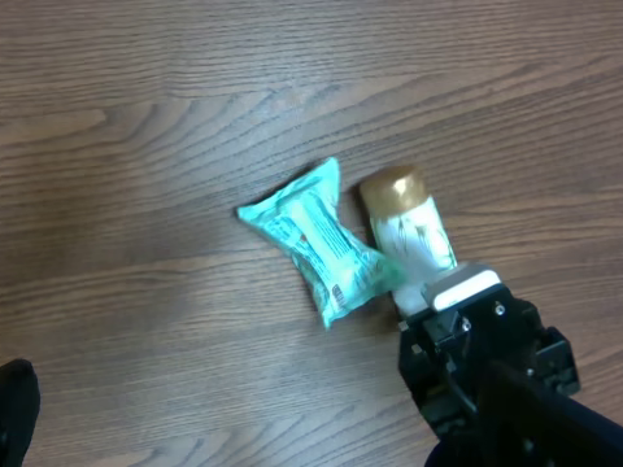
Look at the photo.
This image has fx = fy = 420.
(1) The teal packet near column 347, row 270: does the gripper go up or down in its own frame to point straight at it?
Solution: It's down in the gripper's frame.
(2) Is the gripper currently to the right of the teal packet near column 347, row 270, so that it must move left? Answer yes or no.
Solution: No
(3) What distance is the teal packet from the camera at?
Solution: Its depth is about 33.1cm.
